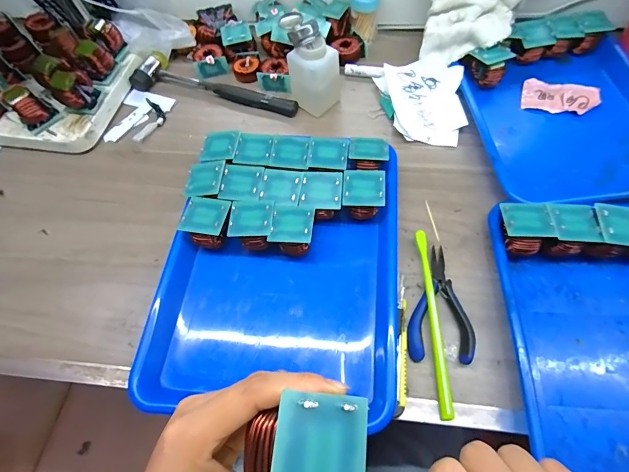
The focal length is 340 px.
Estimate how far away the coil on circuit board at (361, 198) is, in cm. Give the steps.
Edges: (362, 170), (362, 220)
Physical size across the view ≈ 5.9 cm
Apparent size = 220 − 170 = 50 px
Depth = focal length × physical size ÷ apparent size = 340 × 5.9 ÷ 50 = 40.1 cm
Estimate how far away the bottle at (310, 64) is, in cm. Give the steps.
Edges: (300, 14), (318, 117)
Physical size across the view ≈ 14.7 cm
Apparent size = √((318 − 300)² + (117 − 14)²) = 105 px
Depth = focal length × physical size ÷ apparent size = 340 × 14.7 ÷ 105 = 47.6 cm
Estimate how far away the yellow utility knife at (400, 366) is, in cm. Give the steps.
Edges: (406, 299), (400, 416)
Physical size across the view ≈ 11.5 cm
Apparent size = √((406 − 400)² + (416 − 299)²) = 117 px
Depth = focal length × physical size ÷ apparent size = 340 × 11.5 ÷ 117 = 33.4 cm
